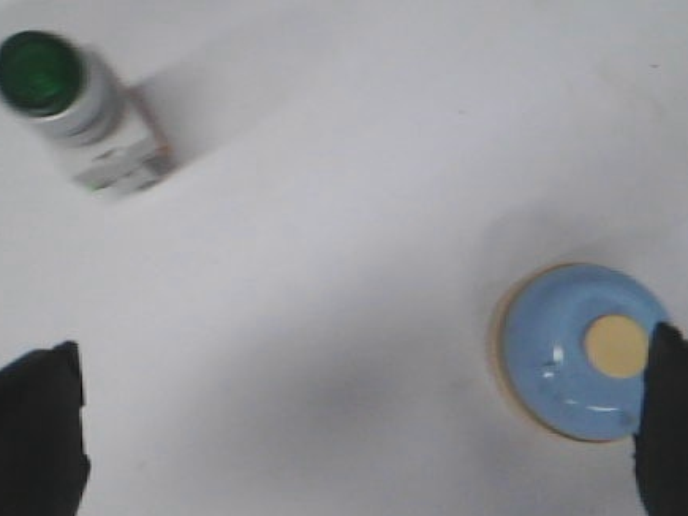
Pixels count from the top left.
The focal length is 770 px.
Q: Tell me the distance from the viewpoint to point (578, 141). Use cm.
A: 29.5cm
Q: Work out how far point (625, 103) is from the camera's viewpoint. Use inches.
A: 11.7in
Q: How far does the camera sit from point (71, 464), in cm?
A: 9.9cm
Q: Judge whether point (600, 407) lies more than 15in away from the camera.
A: no
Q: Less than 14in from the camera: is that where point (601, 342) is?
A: yes
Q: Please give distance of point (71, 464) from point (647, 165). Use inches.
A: 10.0in
